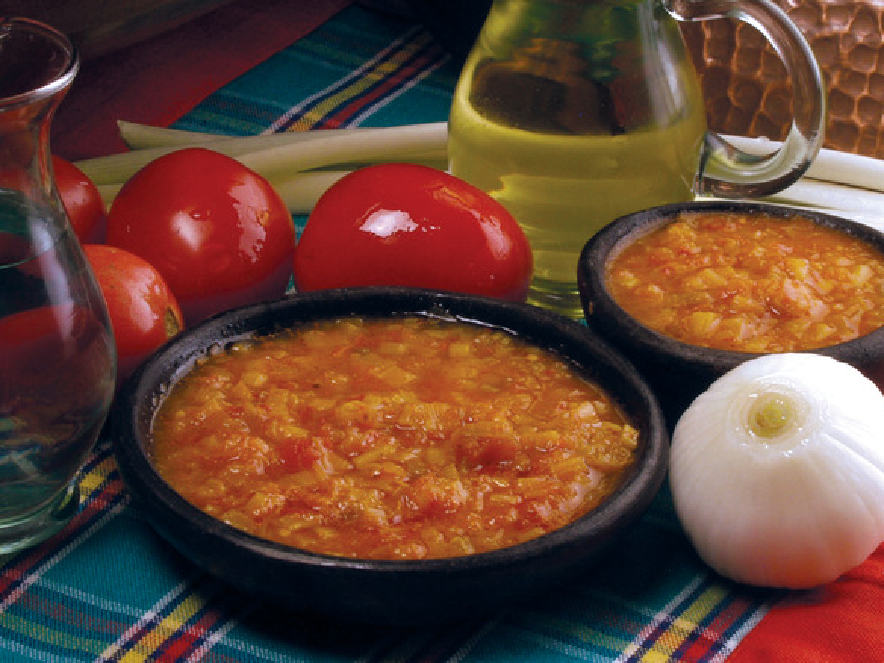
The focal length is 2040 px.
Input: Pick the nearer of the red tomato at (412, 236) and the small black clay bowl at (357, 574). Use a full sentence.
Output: Looking at the red tomato at (412, 236) and the small black clay bowl at (357, 574), what sits nearer the lens is the small black clay bowl.
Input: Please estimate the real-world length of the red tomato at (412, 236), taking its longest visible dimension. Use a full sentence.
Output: The physical length of the red tomato at (412, 236) comes to roughly 88 mm.
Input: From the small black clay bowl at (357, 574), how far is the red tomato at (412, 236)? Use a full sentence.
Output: In the real scene, the small black clay bowl at (357, 574) and the red tomato at (412, 236) are separated by 209 mm, point to point.
